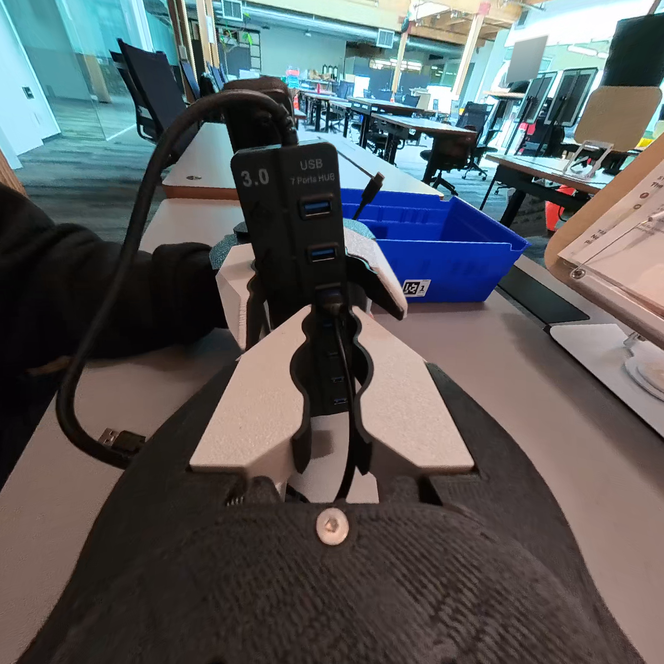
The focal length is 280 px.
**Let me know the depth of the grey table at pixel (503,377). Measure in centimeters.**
Approximately 32.6 cm.

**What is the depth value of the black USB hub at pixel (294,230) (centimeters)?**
About 13.3 cm.

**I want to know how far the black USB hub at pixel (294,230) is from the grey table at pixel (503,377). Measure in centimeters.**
~30.8 cm

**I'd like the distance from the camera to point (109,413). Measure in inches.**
About 9.5 in.

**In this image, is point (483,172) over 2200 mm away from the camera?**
yes

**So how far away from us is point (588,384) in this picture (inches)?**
Maybe 13.1 in.

